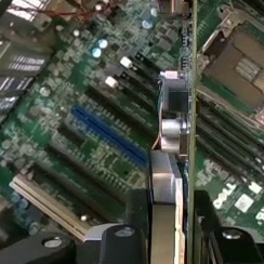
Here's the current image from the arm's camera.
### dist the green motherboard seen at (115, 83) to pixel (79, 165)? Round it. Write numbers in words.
three inches

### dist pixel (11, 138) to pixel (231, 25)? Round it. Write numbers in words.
nine inches

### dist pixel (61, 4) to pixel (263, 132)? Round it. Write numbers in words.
eight inches

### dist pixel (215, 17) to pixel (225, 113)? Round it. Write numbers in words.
three inches

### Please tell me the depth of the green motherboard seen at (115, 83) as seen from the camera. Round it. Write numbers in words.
fourteen inches

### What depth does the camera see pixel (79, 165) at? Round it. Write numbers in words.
fifteen inches

